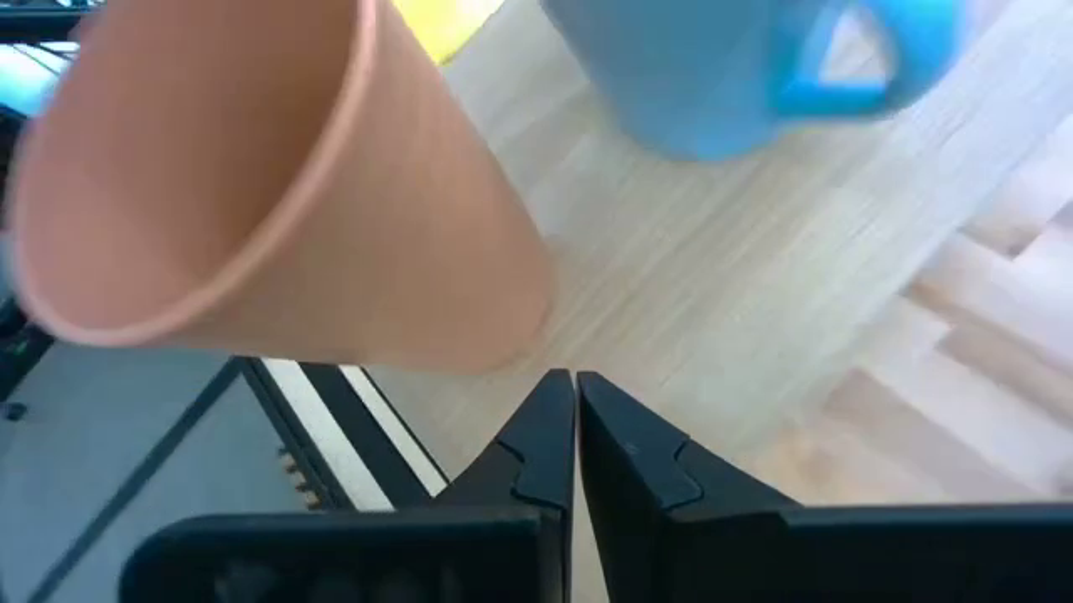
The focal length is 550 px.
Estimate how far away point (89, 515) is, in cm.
162.4
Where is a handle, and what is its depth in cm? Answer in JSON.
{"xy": [926, 56], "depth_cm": 10.6}
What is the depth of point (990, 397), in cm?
14.6
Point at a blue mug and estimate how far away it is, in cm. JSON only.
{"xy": [701, 66], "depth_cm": 13.5}
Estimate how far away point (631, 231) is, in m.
0.190
